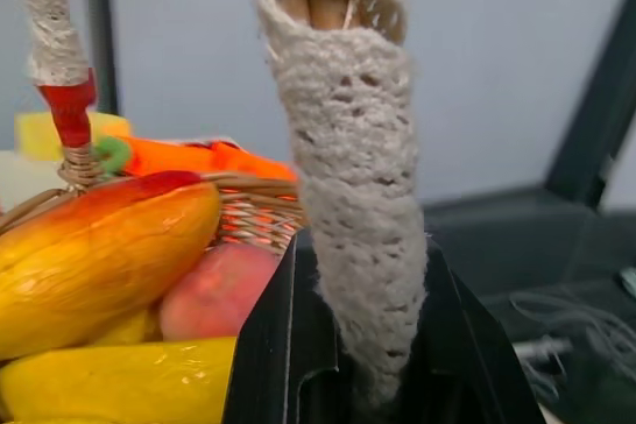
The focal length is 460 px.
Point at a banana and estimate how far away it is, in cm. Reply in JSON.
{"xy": [113, 386], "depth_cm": 16.8}
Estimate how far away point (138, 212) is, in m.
0.20
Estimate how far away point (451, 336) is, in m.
0.06
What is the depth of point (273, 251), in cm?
24.2
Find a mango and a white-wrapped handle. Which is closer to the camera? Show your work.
Mango: pixel (79, 265), depth ~ 17.7 cm
White-wrapped handle: pixel (346, 170), depth ~ 5.5 cm
Comparison: 5.5 < 17.7
Closer to the camera: white-wrapped handle
